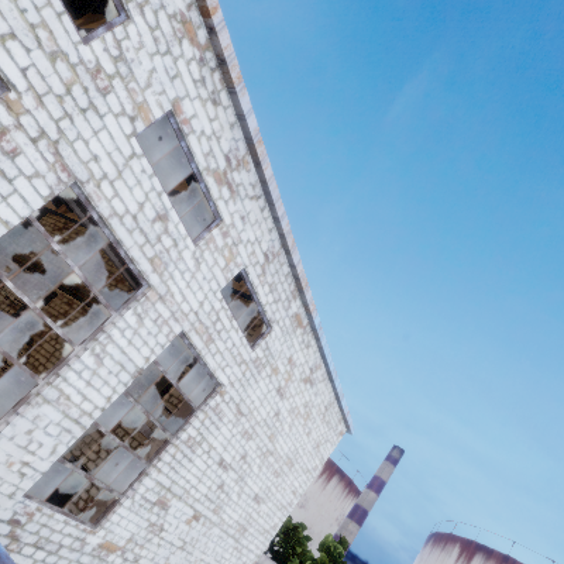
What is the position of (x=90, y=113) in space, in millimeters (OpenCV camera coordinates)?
(-3396, -2929, 8740)

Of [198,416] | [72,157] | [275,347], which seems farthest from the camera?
[275,347]

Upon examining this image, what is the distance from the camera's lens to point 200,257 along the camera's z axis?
38.2 ft

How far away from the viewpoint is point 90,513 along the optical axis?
12401mm

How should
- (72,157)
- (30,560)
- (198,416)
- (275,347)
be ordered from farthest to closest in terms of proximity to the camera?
(275,347)
(198,416)
(30,560)
(72,157)

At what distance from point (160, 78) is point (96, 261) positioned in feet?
46.5

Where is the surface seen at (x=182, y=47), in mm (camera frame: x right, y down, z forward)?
(-1946, -4563, 9790)

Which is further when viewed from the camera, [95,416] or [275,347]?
[275,347]

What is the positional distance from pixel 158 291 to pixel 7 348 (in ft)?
33.6

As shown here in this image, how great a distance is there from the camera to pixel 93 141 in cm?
890

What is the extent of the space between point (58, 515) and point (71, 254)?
15038 mm

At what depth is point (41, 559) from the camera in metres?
10.4

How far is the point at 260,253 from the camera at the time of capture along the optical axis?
13.3 metres

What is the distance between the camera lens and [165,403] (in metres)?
15.0

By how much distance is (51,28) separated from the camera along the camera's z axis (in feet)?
26.1

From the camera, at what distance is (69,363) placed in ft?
32.0

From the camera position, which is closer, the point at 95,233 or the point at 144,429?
the point at 95,233

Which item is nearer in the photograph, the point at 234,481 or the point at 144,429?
the point at 144,429

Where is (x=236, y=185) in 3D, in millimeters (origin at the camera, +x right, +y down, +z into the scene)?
(-1134, -2346, 11900)

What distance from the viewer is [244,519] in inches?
678

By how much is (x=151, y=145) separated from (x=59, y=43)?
712 cm

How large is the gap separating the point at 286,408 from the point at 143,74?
12.1 m

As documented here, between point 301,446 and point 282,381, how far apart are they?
15.0 feet
